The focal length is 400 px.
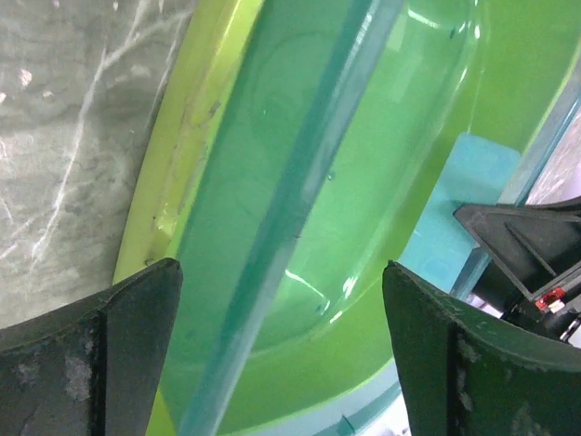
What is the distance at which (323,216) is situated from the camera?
32.5 centimetres

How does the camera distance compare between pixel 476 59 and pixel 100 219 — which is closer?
pixel 100 219

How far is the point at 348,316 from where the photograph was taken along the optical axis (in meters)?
0.375

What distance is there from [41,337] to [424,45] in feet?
0.972

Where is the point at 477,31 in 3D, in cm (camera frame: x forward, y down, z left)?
(30.2, -14.2, -14.2)

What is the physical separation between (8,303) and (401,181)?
11.41 inches

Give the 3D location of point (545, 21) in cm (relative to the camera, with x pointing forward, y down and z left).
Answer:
(27.6, -13.8, -17.9)

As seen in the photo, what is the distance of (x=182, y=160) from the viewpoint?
14.3 cm

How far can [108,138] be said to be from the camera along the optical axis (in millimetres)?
202

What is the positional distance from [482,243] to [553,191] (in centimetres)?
48.1

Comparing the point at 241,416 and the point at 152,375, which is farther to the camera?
the point at 241,416

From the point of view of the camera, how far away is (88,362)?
0.280ft

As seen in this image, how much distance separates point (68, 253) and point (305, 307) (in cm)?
20.1

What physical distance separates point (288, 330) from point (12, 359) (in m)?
0.298

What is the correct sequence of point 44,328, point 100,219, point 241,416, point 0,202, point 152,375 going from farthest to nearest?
point 241,416 > point 100,219 > point 0,202 > point 152,375 > point 44,328

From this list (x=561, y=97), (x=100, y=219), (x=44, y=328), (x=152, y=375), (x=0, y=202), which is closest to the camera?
(x=44, y=328)

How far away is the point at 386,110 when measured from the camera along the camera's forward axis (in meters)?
0.302

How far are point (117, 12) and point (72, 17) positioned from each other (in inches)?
0.74

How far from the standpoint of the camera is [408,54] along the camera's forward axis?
286 mm

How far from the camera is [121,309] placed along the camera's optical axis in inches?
3.94

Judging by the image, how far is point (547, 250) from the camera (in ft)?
0.914

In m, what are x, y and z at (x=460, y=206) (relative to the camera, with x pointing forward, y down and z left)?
(0.303, -0.009, -0.130)

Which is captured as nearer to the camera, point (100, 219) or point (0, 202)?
point (0, 202)
